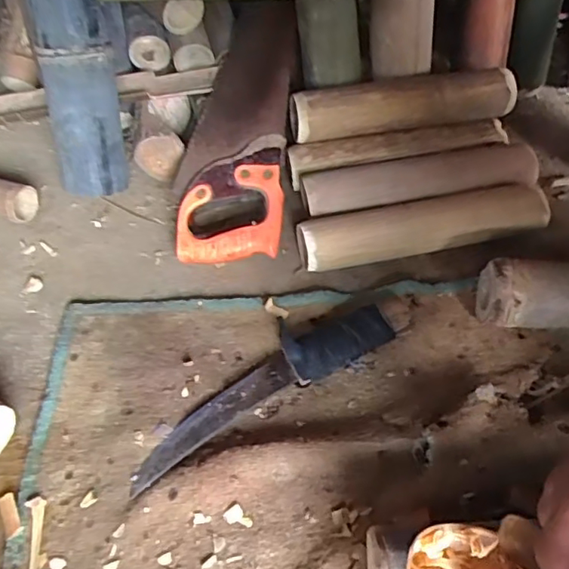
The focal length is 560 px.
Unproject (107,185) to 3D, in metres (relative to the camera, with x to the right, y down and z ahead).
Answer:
(-0.207, -0.116, 0.650)

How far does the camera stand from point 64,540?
0.449 metres

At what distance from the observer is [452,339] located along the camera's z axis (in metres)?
0.550

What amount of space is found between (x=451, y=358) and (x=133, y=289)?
1.110ft

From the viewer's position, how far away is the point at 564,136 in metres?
0.751

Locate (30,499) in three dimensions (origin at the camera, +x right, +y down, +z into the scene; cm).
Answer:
(-21.1, 17.9, 46.3)

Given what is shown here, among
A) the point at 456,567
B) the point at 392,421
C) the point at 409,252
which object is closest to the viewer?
the point at 456,567

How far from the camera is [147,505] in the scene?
45.9cm

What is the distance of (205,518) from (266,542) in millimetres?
54

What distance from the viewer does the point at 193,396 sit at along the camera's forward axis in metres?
0.521

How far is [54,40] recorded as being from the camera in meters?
0.561

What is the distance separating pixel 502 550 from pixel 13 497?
1.259ft

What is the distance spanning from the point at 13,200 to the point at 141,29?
0.271m

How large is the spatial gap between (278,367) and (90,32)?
1.270 feet

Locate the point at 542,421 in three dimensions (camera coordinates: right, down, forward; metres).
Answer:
(0.224, 0.119, 0.482)

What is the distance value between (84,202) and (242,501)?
1.365ft

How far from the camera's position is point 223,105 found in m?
0.648

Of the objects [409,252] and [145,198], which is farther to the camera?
[145,198]

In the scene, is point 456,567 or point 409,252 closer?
point 456,567

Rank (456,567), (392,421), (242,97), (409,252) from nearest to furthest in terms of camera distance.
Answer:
(456,567) → (392,421) → (409,252) → (242,97)

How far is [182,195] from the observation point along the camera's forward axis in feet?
2.091

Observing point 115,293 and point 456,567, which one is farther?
point 115,293

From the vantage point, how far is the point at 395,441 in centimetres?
47.5
